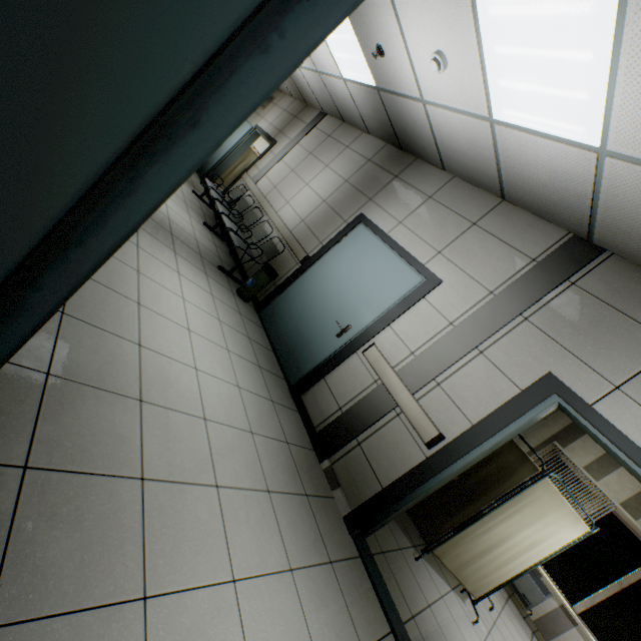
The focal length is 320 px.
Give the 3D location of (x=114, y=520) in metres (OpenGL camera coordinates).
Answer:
(-0.90, -0.87, -1.40)

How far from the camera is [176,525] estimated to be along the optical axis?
1.61 m

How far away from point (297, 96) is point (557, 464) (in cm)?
987

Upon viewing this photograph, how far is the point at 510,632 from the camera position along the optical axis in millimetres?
4469

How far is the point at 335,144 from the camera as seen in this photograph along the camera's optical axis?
611 cm

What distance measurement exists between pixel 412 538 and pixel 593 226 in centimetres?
386

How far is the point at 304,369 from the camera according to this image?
13.1 ft

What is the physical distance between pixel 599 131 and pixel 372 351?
8.14 ft

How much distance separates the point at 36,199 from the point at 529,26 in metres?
2.84

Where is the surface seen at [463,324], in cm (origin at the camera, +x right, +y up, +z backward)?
(141, -3, -316)

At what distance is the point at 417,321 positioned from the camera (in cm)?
348

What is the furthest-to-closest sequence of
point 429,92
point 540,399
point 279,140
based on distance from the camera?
point 279,140, point 429,92, point 540,399

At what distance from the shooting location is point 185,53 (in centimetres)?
41

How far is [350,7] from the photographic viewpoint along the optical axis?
0.49m

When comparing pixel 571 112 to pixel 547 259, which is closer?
pixel 571 112

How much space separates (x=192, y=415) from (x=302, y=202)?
453 centimetres

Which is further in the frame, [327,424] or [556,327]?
[327,424]

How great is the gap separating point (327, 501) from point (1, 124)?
3.18m

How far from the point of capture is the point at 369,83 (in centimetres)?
429

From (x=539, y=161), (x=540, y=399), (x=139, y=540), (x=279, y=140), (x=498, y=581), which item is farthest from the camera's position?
(x=279, y=140)

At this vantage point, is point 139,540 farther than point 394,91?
No

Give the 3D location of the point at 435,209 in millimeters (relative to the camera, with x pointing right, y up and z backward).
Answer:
(1451, 1400, -4055)

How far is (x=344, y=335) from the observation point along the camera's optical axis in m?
3.90
